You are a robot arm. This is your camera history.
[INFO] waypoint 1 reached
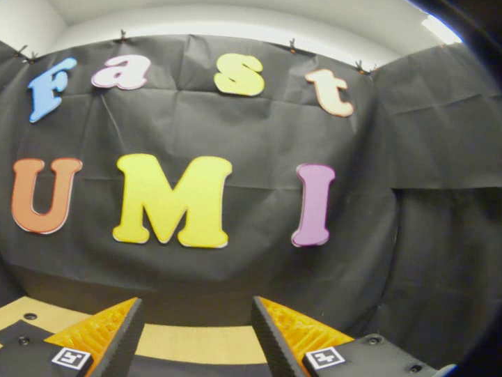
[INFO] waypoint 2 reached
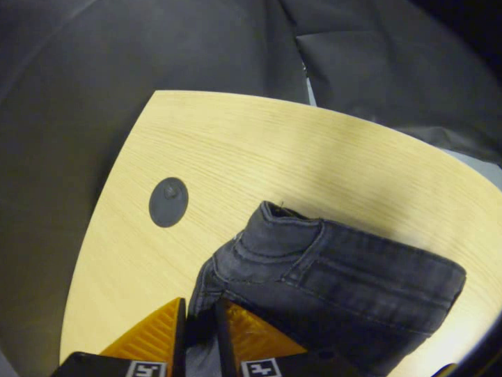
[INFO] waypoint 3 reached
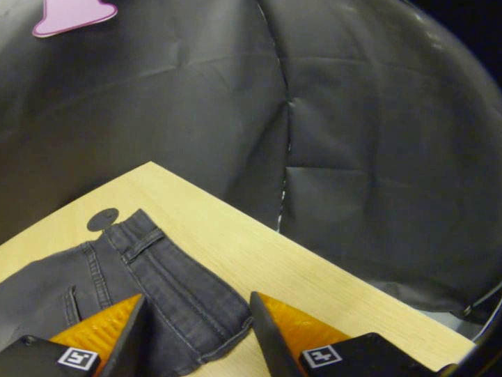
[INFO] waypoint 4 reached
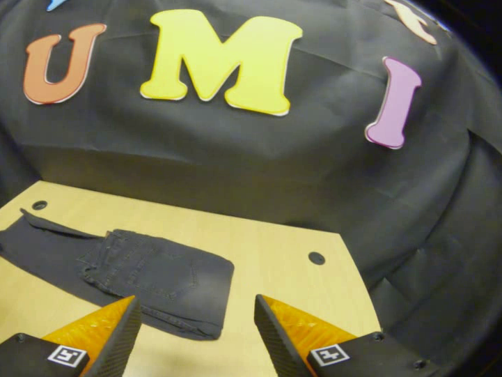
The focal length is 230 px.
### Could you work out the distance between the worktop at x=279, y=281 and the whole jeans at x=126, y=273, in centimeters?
34.2 cm.

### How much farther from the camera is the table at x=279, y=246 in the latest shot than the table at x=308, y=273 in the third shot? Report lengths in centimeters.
44.5 cm.

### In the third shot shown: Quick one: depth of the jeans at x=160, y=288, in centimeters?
14.8 cm.

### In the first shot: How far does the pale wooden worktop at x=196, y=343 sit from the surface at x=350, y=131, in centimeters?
104.8 cm.

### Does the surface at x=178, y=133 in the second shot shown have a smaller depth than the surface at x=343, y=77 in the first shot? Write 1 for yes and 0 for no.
1

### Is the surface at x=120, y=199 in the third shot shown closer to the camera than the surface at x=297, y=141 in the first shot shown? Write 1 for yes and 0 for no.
1

